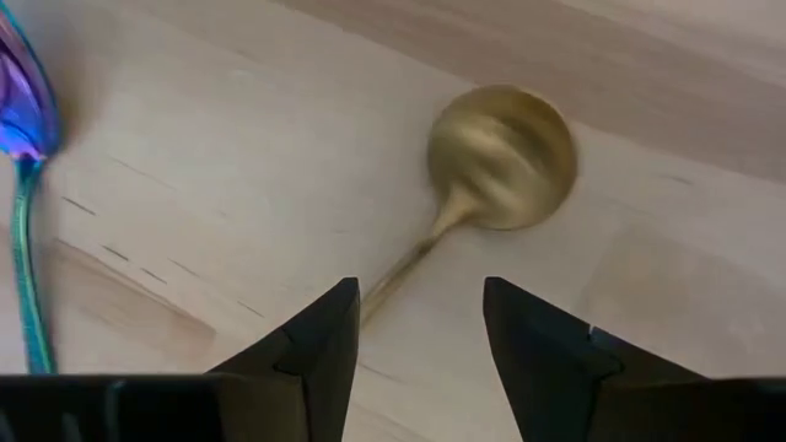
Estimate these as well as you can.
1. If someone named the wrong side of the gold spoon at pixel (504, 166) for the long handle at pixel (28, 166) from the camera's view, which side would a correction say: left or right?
left
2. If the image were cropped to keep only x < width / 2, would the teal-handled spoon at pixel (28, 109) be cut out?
no
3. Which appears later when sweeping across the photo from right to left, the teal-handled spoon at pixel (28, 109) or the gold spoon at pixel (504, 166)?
the teal-handled spoon
